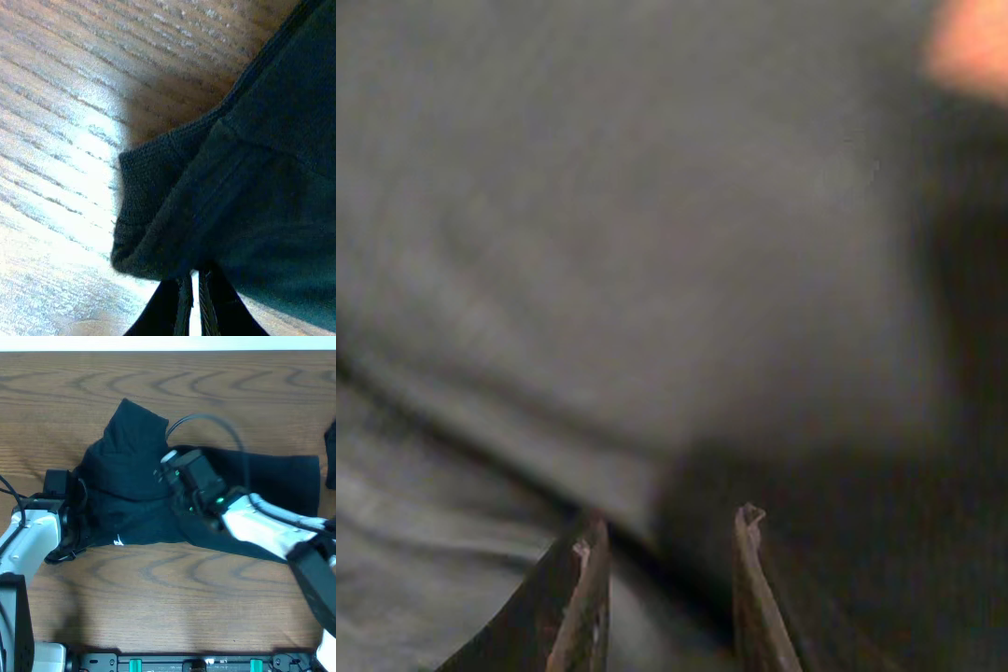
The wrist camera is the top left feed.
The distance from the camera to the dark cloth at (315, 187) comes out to 8 cm.
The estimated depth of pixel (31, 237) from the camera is 10 cm.
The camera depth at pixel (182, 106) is 8 cm.
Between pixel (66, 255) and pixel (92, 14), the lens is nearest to pixel (92, 14).
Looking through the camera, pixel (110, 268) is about 10 cm away.
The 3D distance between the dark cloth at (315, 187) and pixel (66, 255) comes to 8 cm.
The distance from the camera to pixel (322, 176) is 8 cm.
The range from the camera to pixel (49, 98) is 8 cm.
